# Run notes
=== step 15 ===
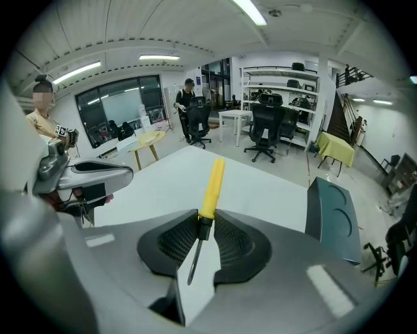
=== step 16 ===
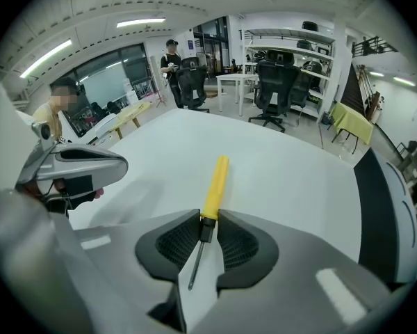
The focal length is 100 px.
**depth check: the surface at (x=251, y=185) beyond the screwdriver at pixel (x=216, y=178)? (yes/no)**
yes

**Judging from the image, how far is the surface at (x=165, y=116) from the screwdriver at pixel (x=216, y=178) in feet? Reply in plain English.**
Best guess: 1.2 feet.

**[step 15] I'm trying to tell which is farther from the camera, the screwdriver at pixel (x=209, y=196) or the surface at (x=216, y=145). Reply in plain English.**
The surface at (x=216, y=145) is the farther one.

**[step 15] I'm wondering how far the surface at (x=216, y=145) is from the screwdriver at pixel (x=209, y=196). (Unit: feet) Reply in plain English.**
Around 7.8 feet.

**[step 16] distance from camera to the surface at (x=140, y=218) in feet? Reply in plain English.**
Its depth is about 0.5 feet.

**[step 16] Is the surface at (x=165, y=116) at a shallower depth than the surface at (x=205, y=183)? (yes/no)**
no

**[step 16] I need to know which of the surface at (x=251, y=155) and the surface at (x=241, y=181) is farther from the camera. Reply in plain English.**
The surface at (x=251, y=155), I'd say.

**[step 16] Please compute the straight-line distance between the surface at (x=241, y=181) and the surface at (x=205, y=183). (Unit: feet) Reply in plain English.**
Roughly 0.2 feet in a straight line.

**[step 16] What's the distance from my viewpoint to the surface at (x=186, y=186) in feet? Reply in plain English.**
I'd say 0.6 feet.

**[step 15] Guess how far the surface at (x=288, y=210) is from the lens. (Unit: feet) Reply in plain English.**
The surface at (x=288, y=210) sits about 0.7 feet away.

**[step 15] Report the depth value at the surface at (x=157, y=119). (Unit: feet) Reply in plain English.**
About 13.5 feet.

